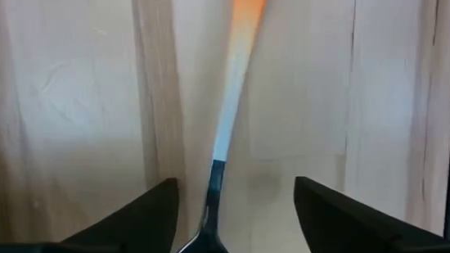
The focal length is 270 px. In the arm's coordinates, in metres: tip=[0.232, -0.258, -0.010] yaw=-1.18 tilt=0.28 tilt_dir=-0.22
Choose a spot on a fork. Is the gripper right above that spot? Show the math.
Fork: at (218, 186)
Where the gripper would land: (233, 188)
Gap right in the picture ≈ -0.007 m
Gap up in the picture ≈ 0.002 m
Picture right, in the arm's axes = (cos(yaw), sin(yaw)) = (cos(-1.18), sin(-1.18)) = (0.381, -0.925)
Picture up, in the arm's axes = (-sin(yaw), cos(yaw)) = (0.925, 0.381)
Move = gap right · picture right + gap up · picture up = -0.007 · (0.381, -0.925) + 0.002 · (0.925, 0.381) = (-0.001, 0.007) m
Target = tip + move = (0.232, -0.258) + (-0.001, 0.007) = (0.231, -0.251) m
Distance to move = √((-0.001)² + 0.007²) = 0.007 m
Lined up (within 0.02 m)? 0.007 < 0.02, so yes
